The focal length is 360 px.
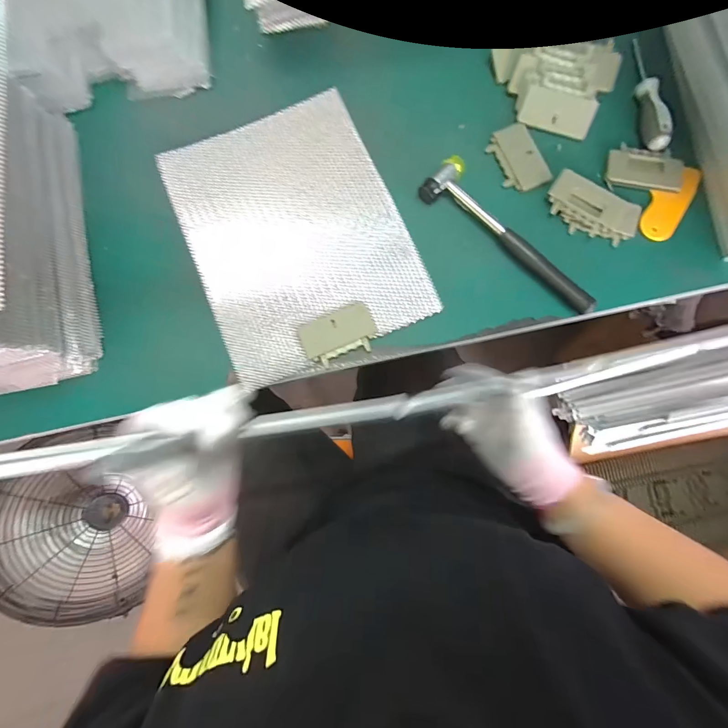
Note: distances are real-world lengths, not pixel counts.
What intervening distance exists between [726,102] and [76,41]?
75.0cm

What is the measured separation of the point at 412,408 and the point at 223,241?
305 millimetres

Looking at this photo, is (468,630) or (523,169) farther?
(523,169)

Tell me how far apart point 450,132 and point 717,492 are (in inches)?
37.63

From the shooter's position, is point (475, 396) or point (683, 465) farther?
point (683, 465)

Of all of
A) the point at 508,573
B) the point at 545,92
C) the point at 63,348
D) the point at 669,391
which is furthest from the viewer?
the point at 669,391

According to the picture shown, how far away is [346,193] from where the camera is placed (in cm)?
44.8

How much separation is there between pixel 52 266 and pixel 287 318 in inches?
10.44

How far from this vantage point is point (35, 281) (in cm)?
38.1

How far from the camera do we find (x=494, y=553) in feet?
1.184

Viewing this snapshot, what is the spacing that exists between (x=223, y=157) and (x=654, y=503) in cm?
107.1

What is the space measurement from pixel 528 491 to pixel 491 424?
2.93 inches

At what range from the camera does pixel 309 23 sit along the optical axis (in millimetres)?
477

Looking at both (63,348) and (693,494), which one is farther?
(693,494)

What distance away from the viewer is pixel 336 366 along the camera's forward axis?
16.77 inches

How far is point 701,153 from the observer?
428 mm

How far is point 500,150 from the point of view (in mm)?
449

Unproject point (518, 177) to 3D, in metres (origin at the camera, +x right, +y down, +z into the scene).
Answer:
(0.189, -0.229, 0.442)

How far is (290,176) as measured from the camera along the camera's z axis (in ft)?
1.484

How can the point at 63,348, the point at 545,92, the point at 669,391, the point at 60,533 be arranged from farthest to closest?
1. the point at 60,533
2. the point at 669,391
3. the point at 545,92
4. the point at 63,348

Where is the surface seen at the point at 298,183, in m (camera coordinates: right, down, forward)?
(-0.082, -0.226, 0.451)

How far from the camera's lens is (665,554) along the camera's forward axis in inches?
12.36

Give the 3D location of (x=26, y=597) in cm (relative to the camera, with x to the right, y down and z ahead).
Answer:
(-69.0, 47.7, 73.6)
